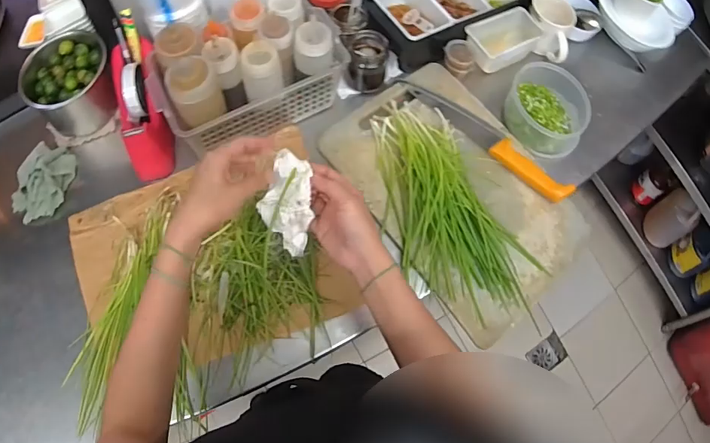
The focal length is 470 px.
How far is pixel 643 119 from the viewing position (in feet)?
2.468

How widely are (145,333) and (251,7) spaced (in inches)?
17.44

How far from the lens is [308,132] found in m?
0.679

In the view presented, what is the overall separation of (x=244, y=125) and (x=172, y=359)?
0.339 m

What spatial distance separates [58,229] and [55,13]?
0.370 meters

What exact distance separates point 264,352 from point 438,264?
253mm

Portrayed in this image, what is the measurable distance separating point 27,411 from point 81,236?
291 mm

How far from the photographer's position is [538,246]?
0.640m

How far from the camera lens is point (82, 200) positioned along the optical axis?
629mm

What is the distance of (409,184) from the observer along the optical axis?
24.70 inches

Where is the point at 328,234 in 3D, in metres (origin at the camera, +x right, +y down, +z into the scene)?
(-0.029, 0.015, 0.519)

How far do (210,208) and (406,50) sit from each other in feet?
1.476

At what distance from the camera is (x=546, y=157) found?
0.696 metres

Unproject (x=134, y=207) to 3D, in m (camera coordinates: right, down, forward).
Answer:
(-0.320, -0.014, 0.622)

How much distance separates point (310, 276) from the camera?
0.605 m

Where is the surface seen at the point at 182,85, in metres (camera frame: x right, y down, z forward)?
(-0.205, -0.160, 0.507)

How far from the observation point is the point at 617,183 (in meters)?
1.499

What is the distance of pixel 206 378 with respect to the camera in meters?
0.560
